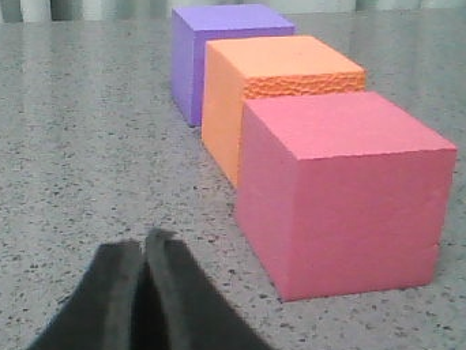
Input: If the screen darkens row by row starting at the bottom, which of the pink-red cube @ 342,191 or the purple cube @ 229,21 goes dark first?
Output: the pink-red cube
Input: Using a camera frame where z increases straight out from the lens, is the z value of the purple cube @ 229,21 smaller than that of the pink-red cube @ 342,191?
Output: no
Input: If a spotlight sweeping sideways lit the purple cube @ 229,21 first and then the pink-red cube @ 342,191, which way was it moving, right or left?
Output: right
Input: Using a heat-style depth colormap where near is light and far is dark, would the purple cube @ 229,21 or the pink-red cube @ 342,191 be the lighter patch? Answer the pink-red cube @ 342,191 or the purple cube @ 229,21.
Output: the pink-red cube
Input: If a hook dragged the pink-red cube @ 342,191 horizontally until it lined up with the picture's centre, would it move right or left?
Output: left
